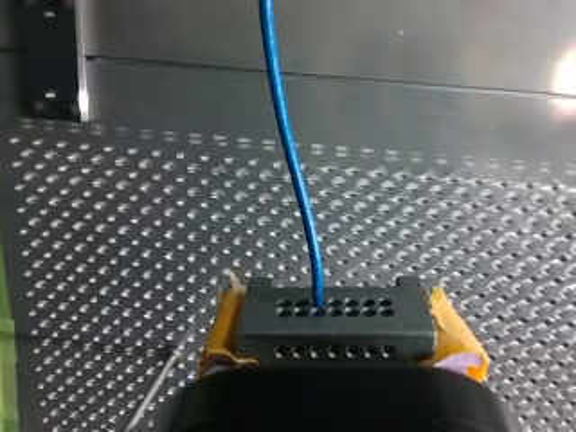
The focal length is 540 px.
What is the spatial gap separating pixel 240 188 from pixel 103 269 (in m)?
0.149

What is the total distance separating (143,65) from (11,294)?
0.249 m

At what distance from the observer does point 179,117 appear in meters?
0.443

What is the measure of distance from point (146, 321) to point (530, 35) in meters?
0.398

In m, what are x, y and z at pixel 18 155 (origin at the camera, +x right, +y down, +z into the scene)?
(-0.223, -0.050, 0.472)

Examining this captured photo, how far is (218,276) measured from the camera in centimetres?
48.2

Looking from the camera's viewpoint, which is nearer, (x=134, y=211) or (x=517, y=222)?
(x=517, y=222)

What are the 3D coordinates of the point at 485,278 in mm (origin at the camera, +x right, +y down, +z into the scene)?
(167, 53, 448)

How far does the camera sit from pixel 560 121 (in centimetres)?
40.2

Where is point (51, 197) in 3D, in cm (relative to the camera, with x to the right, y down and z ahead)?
(-20.1, -1.6, 48.0)

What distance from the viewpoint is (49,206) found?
48.3 centimetres

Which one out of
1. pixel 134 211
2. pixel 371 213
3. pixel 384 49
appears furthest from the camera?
pixel 134 211

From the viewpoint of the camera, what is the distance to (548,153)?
0.410 metres

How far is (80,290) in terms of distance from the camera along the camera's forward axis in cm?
50.5

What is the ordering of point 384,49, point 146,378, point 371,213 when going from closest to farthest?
point 384,49 < point 371,213 < point 146,378

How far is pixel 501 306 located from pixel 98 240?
354mm

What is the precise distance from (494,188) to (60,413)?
465mm

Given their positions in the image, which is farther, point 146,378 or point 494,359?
point 146,378

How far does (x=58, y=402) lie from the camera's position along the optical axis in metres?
0.548

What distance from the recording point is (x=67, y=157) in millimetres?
467

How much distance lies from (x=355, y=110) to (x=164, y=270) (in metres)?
0.218

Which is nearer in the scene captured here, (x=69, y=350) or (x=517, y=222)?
(x=517, y=222)

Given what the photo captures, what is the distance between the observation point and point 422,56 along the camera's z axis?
15.84 inches
